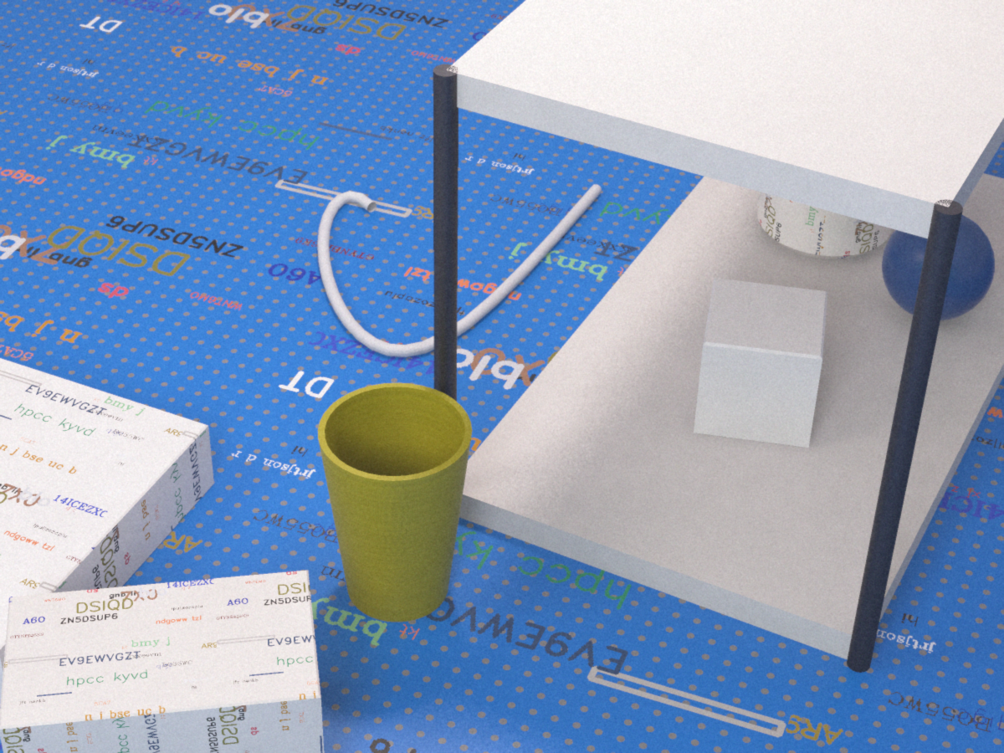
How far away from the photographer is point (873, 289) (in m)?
1.04

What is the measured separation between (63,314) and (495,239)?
0.825 feet

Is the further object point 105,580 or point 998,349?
point 998,349

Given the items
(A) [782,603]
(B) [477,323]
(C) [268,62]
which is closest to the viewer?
(A) [782,603]

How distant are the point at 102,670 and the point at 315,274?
0.38 m

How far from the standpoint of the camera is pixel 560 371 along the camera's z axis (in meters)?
0.97

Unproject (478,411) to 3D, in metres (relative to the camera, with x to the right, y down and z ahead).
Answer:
(-0.012, 0.018, 0.969)

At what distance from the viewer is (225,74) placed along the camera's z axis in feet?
4.09

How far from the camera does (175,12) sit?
131.5cm

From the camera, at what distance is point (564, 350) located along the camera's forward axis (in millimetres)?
987

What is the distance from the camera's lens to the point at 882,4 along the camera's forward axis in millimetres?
814

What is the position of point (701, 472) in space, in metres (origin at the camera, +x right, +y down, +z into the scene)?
(0.097, 0.047, 0.911)

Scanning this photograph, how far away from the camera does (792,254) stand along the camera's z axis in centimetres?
106.2

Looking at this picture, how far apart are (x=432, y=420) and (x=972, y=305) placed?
32.5cm

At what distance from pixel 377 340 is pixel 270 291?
0.08 metres

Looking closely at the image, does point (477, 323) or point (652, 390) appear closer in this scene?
point (652, 390)

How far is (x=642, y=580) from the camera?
86.9 centimetres
